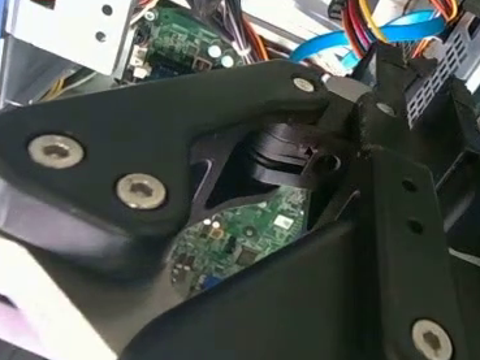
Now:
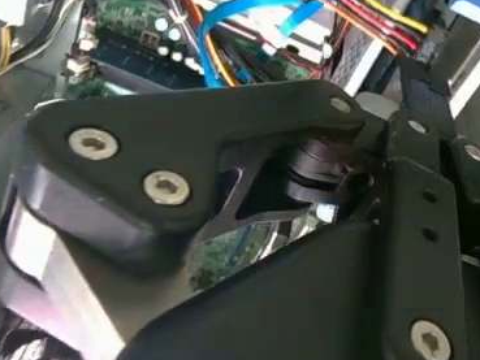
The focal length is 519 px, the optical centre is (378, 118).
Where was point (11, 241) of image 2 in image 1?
on the gripper
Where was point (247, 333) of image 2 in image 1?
on the gripper
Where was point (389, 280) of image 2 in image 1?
on the gripper
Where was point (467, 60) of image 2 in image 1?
out of view
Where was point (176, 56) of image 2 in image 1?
hidden
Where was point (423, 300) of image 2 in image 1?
on the gripper
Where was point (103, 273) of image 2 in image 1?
on the gripper
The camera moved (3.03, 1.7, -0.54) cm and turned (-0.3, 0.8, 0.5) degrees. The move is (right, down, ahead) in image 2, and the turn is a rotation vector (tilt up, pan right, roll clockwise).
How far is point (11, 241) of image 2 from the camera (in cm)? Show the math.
Match in image 1: it moves with the camera, so can't triangulate
Depth ≈ 7.1 cm
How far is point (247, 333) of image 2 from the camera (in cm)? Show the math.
Match in image 1: it moves with the camera, so can't triangulate
Depth ≈ 6.2 cm
